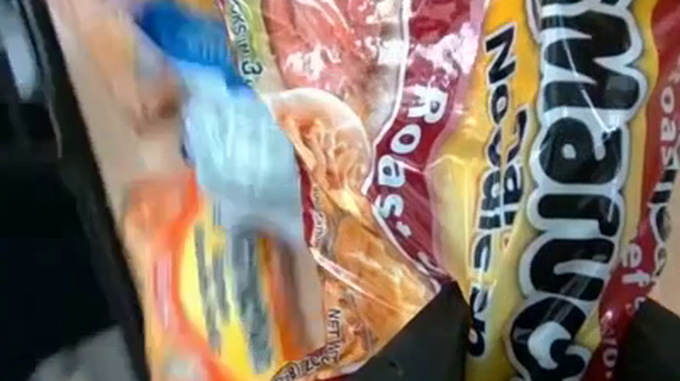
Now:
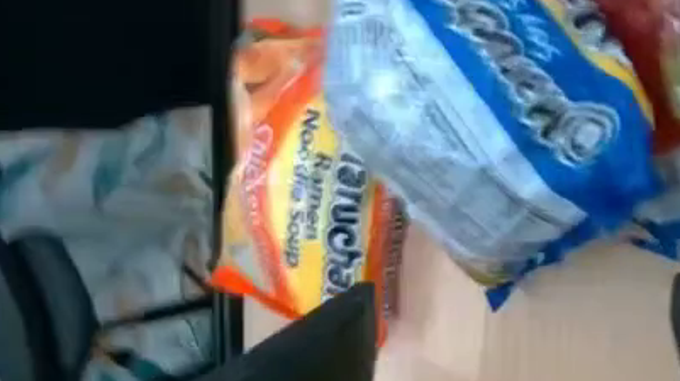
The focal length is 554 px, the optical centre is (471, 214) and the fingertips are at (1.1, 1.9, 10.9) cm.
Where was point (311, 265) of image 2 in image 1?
[233, 343]
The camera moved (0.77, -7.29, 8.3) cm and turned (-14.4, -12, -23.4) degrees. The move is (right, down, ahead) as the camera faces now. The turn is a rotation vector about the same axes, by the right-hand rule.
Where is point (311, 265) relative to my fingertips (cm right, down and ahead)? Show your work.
In image 1: (233, 343)
Lens distortion: small
Corrected for the turn = (233, 343) rotated by (14.4, 12, 23.4) degrees = (358, 127)
Parallax in y = 127 - 265 = -138 px
Pixels from centre = 127 - 214 = -87 px
Depth = (focal length · move down - pixels from centre · move ahead) / parallax = (554 · (-7.29) - (-87) · 8.3) / (-138) = (-4038.66 - (-722.1)) / (-138) = -3316.56 / (-138) = 24.0 cm
Right of the camera = (x - centre x) · depth / focal length = (311 - 471) · 24.0 / 554 = -6.9 cm
Down from the camera = (y - centre y) · depth / focal length = (265 - 214) · 24.0 / 554 = 2.2 cm
From the fingertips = (right, down, depth) - fingertips = (-6.9, 2.2, 24.0) - (1.1, 1.9, 10.9) = (-8.0, 0.3, 13.1) cm
Would the fingertips close on that exact spot? no
